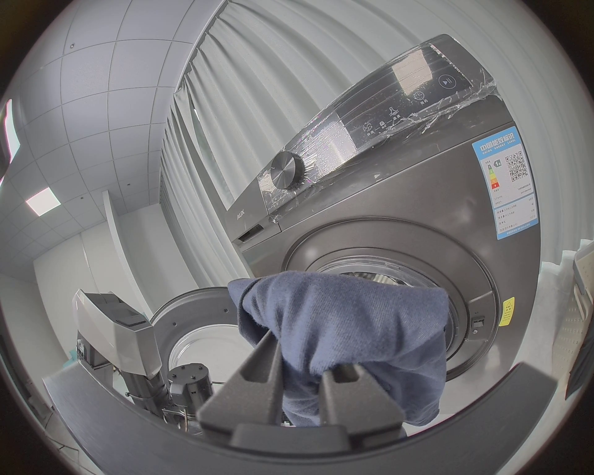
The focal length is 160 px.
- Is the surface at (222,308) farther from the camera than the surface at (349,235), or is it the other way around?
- the surface at (222,308)
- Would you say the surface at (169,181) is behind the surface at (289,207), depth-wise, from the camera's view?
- yes
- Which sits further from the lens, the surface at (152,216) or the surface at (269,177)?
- the surface at (152,216)
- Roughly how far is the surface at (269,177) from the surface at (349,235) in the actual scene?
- 172 mm
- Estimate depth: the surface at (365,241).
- 225 mm
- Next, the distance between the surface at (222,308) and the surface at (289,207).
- 274 mm
